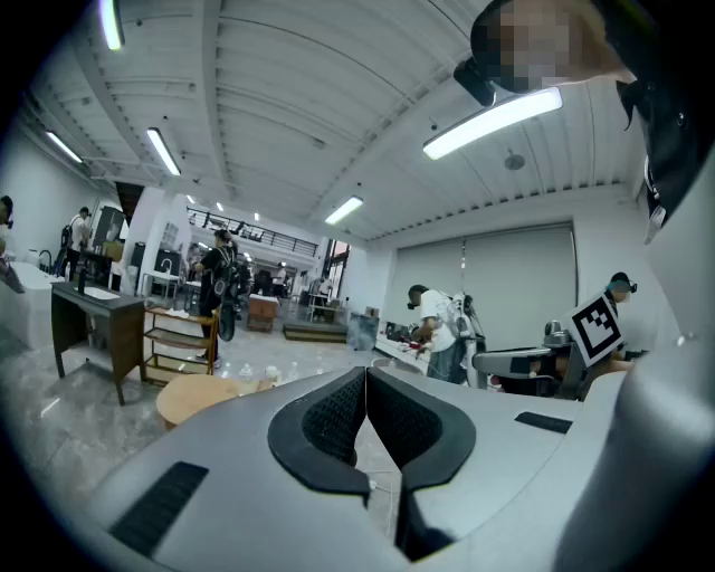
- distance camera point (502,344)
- From where the picture was taken, point (502,344) is about 201.7 cm away.
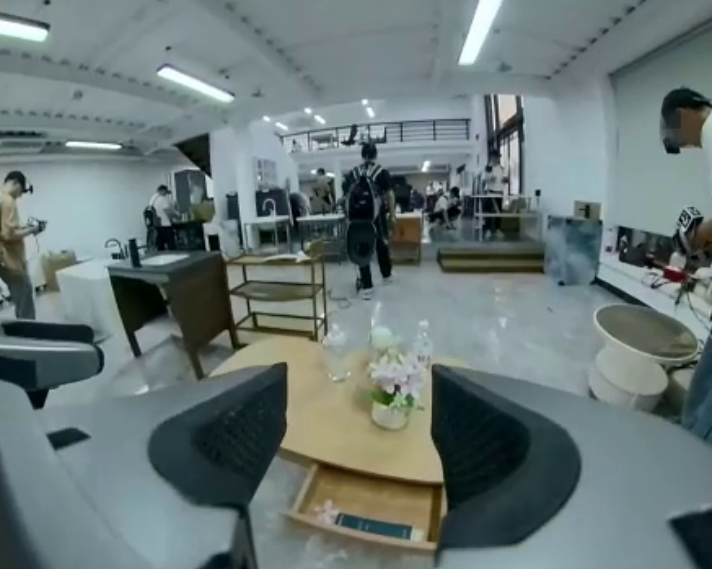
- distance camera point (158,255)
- From where the picture was taken, point (158,255) is about 159.1 cm away.
